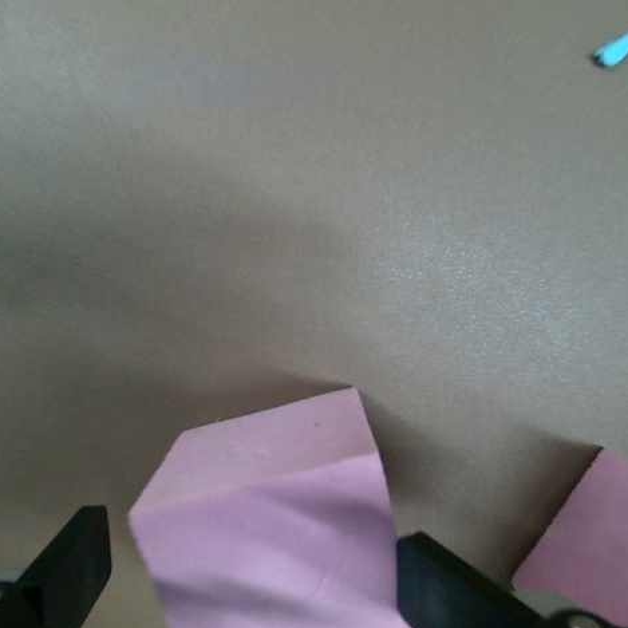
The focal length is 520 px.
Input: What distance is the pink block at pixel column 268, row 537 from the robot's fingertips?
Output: around 1.8 inches
